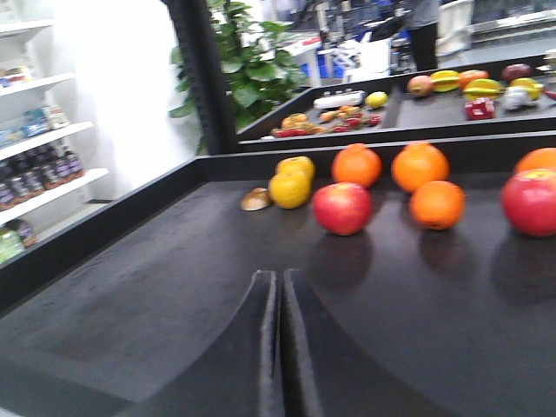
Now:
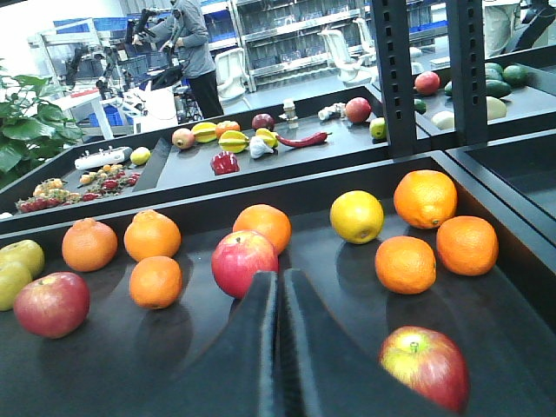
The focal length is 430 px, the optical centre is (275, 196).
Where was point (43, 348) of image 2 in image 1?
[333, 240]
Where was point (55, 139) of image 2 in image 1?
[283, 83]
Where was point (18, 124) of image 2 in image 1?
[259, 67]
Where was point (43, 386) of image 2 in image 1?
[342, 267]
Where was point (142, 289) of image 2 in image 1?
[427, 207]
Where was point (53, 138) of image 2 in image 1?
[282, 82]
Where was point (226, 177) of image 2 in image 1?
[492, 121]
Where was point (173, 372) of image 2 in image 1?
[466, 282]
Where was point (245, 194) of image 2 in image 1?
[523, 138]
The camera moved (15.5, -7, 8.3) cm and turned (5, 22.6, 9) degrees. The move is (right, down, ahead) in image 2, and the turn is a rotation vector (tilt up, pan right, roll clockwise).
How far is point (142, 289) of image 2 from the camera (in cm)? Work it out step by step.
Match in image 1: (427, 207)
Lens distortion: small
Without the rotation = (427, 207) rotated by (-5, -22.6, -9) degrees = (255, 234)
Parallax in x = 255 - 142 = 113 px
Pixels from centre = 255 - 275 = -20 px
Depth = (focal length * move right - pixels from centre * move ahead) / parallax = (430 * 15.5 - (-20) * 8.3) / 113 = (6665 - (-166)) / 113 = 6831 / 113 = 60.5 cm
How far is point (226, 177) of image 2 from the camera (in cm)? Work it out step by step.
Match in image 1: (492, 121)
Lens distortion: small
Without the rotation = (492, 121) rotated by (-5, -22.6, -9) degrees = (296, 148)
Parallax in x = 296 - 226 = 70 px
Pixels from centre = 296 - 275 = 21 px
Depth = (focal length * move right - pixels from centre * move ahead) / parallax = (430 * 15.5 - 21 * 8.3) / 70 = (6665 - 174.3) / 70 = 6490.7 / 70 = 92.7 cm
